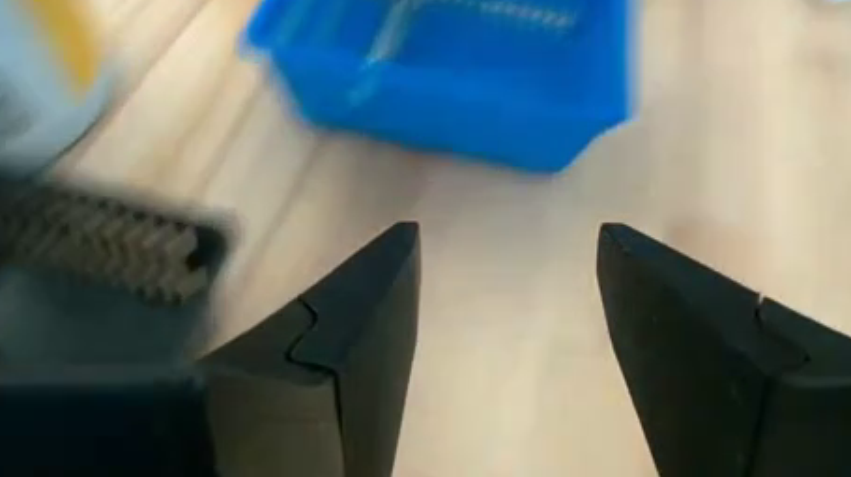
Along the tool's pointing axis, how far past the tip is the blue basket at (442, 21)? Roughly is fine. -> 0.23 m
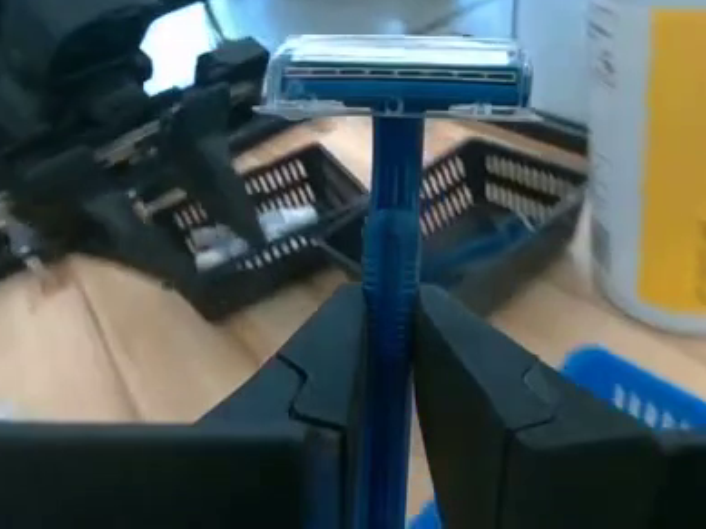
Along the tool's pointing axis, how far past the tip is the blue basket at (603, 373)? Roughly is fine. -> 0.12 m
